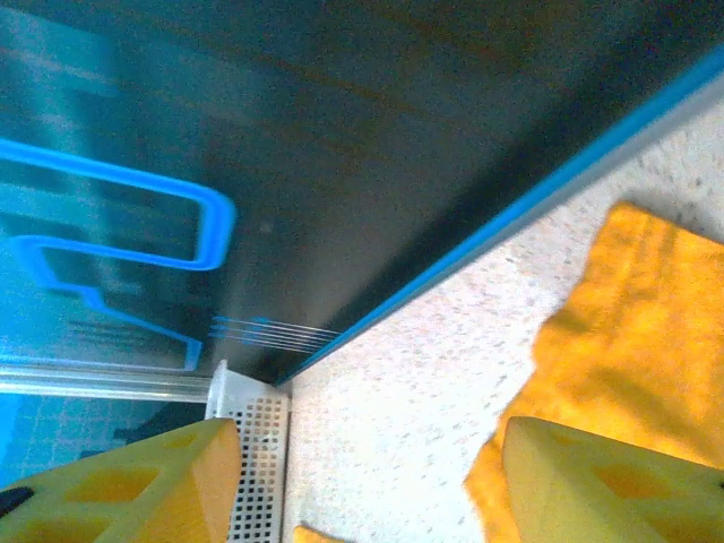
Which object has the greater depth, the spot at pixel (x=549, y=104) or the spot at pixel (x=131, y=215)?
The spot at pixel (x=131, y=215).

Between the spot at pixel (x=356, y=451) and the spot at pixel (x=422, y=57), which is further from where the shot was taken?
The spot at pixel (x=356, y=451).

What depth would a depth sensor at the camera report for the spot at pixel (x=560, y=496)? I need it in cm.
6.7 centimeters.

